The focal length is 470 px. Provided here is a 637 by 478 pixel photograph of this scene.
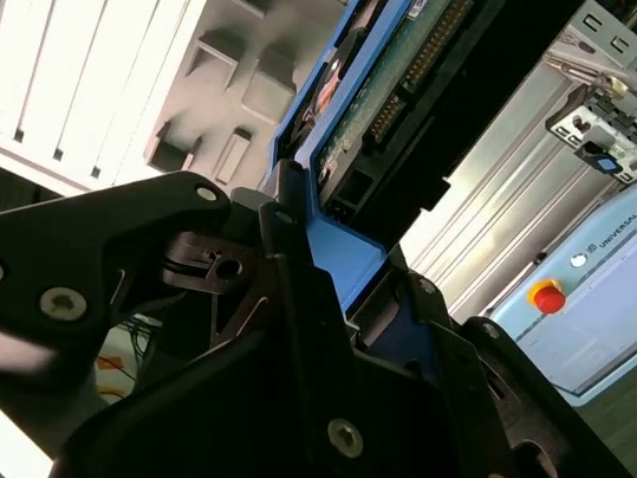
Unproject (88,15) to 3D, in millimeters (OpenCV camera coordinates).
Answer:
(-203, -196, 401)

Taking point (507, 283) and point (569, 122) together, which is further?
point (507, 283)

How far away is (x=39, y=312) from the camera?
65 millimetres

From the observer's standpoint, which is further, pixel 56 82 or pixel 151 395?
pixel 56 82

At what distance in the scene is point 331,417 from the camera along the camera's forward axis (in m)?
0.07

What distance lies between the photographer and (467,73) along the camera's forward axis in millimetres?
118

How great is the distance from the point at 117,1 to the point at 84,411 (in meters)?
0.42

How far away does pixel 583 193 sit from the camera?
0.51 meters

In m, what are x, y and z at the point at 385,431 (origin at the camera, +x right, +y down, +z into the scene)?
(0.011, 0.033, 0.080)

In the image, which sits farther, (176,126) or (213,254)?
(176,126)

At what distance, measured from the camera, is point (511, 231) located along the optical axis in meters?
0.53

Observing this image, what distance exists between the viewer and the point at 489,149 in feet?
1.57

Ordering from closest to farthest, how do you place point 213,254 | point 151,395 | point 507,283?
1. point 151,395
2. point 213,254
3. point 507,283

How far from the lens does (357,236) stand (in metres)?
0.13

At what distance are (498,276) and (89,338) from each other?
55.3cm

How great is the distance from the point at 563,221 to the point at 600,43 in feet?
0.97

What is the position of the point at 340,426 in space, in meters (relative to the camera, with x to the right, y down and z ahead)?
(0.003, 0.028, 0.070)

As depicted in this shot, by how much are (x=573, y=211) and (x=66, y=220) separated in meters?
0.55

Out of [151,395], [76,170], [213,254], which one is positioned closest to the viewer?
[151,395]

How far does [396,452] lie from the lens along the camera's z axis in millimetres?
77

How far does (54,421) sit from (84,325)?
0.047 ft

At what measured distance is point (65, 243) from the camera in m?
0.08

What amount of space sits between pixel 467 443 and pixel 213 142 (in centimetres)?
41.5
